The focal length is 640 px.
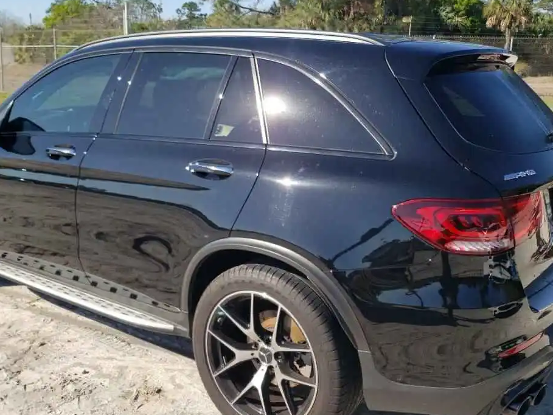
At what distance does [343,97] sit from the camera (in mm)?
2683

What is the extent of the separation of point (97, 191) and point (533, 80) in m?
24.6

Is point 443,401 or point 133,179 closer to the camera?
point 443,401

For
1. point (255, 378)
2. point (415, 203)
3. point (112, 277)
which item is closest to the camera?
point (415, 203)

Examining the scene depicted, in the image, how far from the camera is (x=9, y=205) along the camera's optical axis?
392 cm

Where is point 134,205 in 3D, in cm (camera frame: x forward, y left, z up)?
(318, 72, 1)

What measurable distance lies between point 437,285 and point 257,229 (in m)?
0.77

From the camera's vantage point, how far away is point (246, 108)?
297 cm

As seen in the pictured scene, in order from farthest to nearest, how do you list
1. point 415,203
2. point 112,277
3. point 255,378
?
point 112,277 → point 255,378 → point 415,203

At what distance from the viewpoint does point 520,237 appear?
242cm

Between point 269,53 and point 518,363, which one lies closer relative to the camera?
point 518,363

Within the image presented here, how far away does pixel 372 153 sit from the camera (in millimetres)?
2555

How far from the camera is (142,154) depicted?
3205mm

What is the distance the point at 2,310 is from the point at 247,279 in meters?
2.31

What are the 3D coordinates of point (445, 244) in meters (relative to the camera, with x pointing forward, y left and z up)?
(2.34, -0.61, -0.13)

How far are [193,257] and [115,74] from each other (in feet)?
4.08

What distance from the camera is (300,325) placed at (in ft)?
8.61

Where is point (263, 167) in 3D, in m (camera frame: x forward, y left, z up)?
(2.76, 0.06, 0.17)

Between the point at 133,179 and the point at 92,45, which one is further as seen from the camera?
the point at 92,45

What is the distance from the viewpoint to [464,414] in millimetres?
2505

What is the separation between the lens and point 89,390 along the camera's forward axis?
3.25 meters

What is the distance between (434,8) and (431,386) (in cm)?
4430

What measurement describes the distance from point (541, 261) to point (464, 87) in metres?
0.79
